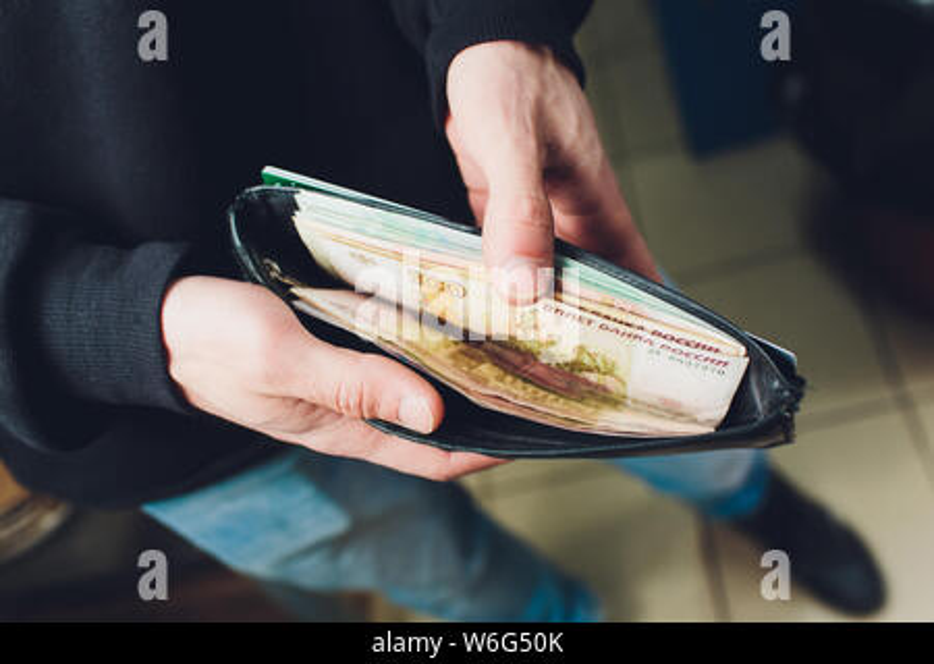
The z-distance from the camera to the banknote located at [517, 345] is 33.8 cm.
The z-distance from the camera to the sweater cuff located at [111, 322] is 33.4 cm.
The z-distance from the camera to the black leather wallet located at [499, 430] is 35.1 cm.
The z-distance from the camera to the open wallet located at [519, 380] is 35.1 cm.
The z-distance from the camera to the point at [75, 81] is 32.1 cm.
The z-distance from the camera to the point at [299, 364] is 33.2 cm.
